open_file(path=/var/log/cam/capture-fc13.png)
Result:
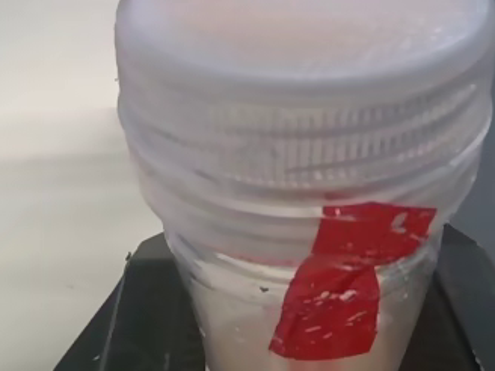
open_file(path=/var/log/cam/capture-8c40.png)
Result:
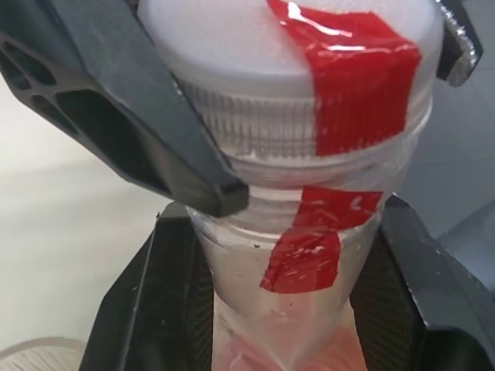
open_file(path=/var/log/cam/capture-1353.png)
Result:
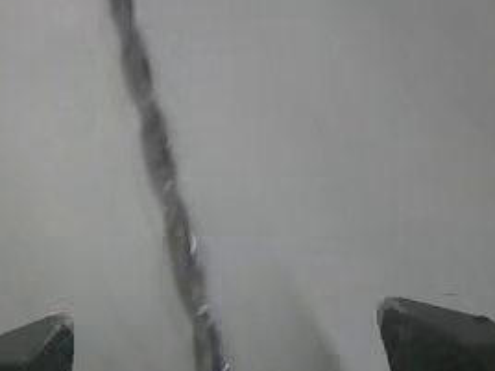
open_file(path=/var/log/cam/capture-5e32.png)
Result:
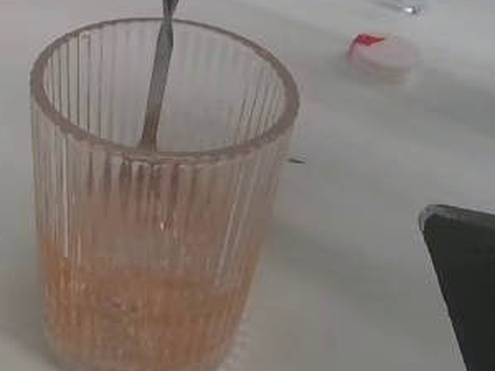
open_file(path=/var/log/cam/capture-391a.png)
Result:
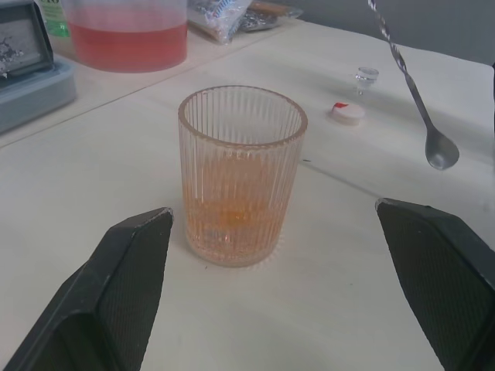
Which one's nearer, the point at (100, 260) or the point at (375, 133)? The point at (100, 260).
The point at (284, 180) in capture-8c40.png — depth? 5.3cm.
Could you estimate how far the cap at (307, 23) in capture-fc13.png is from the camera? 5.9cm.
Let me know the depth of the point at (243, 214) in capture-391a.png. 17.2cm.
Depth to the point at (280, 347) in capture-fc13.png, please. 6.4cm.
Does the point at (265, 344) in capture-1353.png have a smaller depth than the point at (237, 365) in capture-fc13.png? No.
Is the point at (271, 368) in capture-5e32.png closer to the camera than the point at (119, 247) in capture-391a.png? No.
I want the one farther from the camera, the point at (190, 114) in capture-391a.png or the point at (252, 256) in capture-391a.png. The point at (252, 256) in capture-391a.png.
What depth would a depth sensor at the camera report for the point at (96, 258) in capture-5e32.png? 16.6cm.
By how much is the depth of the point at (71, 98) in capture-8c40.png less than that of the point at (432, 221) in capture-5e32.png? 4.1cm.
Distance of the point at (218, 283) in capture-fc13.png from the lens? 6.3cm.
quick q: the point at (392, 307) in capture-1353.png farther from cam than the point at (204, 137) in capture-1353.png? No.
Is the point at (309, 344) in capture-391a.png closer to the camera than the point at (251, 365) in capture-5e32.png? Yes.
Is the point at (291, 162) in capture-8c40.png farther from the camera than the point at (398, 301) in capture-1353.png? No.
